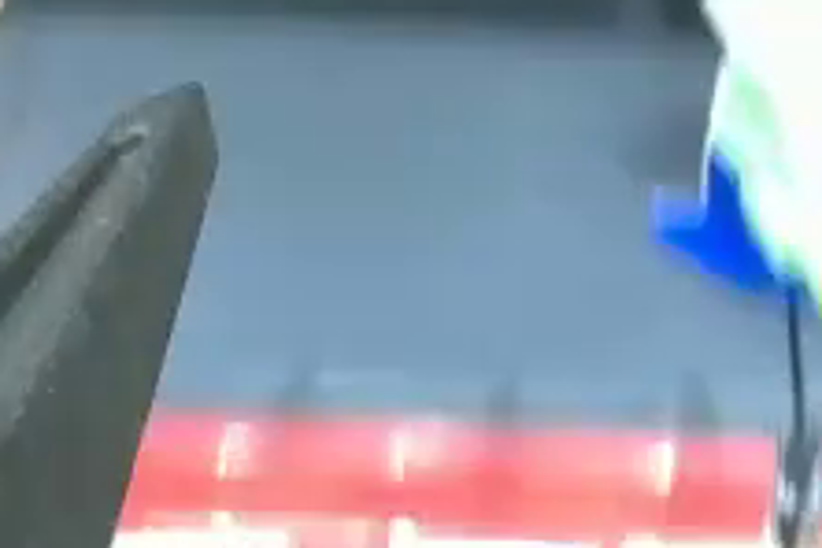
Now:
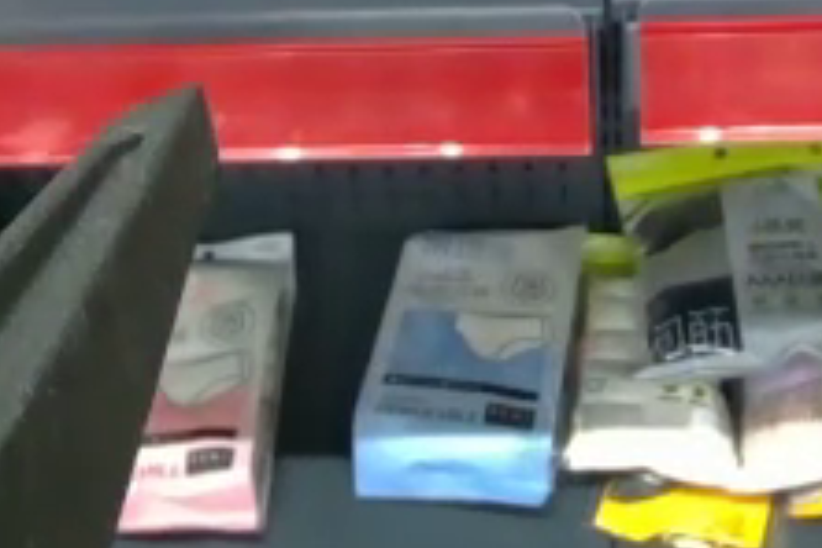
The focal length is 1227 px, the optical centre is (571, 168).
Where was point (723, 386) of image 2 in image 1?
hidden
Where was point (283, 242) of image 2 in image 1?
hidden
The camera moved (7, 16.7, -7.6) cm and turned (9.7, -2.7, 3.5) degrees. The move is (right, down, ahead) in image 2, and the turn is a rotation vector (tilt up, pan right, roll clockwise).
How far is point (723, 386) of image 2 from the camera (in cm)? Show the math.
Match in image 1: hidden, so can't triangulate
Depth by eye ~ 75.1 cm
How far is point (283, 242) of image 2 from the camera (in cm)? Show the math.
Match in image 1: hidden, so can't triangulate
Depth by eye ~ 84.1 cm
